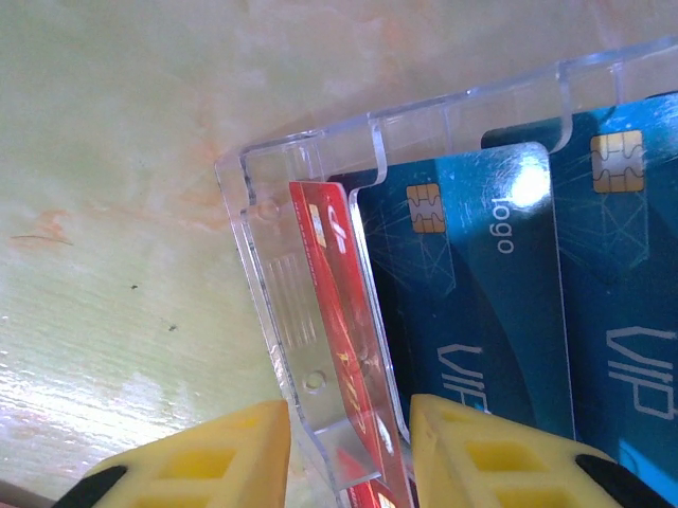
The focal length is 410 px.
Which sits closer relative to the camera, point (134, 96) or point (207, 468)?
point (207, 468)

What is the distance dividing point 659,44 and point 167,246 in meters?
0.199

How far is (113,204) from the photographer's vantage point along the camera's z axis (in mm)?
116

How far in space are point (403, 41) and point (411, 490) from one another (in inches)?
5.19

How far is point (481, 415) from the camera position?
7.8 cm

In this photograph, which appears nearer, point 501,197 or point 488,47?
point 501,197

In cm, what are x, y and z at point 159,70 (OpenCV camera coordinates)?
(-5.1, -5.1, 11.4)

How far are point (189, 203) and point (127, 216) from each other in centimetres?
1.7

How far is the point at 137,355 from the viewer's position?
0.412ft

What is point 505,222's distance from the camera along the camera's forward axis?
7.3cm

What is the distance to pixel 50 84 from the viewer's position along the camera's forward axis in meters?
0.107

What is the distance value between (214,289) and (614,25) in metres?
0.176

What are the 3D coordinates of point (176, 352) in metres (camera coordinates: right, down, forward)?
(-0.052, 0.031, 0.129)

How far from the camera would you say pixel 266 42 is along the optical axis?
0.395ft

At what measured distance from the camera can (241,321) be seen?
13.3 centimetres

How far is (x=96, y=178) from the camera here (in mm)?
114

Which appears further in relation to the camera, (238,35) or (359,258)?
(238,35)

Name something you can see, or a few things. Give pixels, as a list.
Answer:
- clear tray (281, 319)
